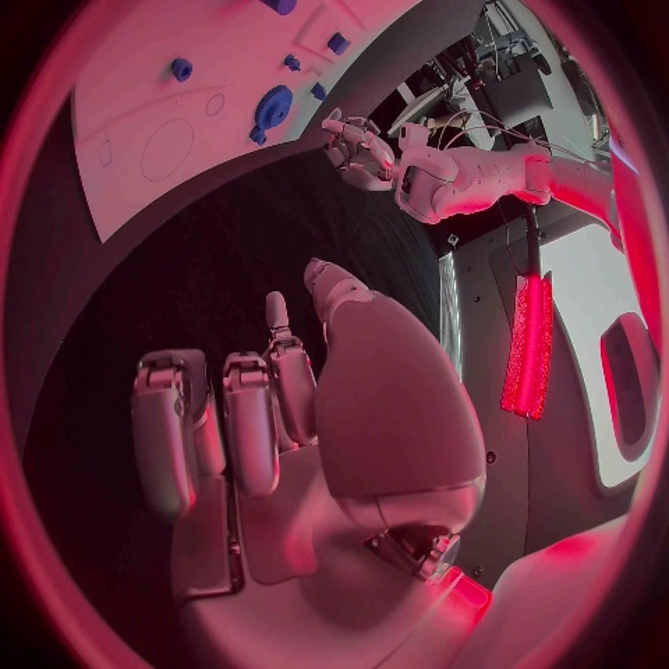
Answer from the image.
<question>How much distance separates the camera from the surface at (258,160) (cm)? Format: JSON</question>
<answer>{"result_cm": 31.0}</answer>
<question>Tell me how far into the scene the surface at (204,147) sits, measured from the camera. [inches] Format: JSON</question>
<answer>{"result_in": 6.2}</answer>
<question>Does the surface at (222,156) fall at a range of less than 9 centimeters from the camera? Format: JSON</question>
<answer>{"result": false}</answer>
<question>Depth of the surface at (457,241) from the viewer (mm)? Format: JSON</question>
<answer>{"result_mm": 2379}</answer>
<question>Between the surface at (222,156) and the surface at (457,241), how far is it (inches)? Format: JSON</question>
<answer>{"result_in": 125.5}</answer>
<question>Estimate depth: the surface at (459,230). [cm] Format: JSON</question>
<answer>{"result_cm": 227.0}</answer>
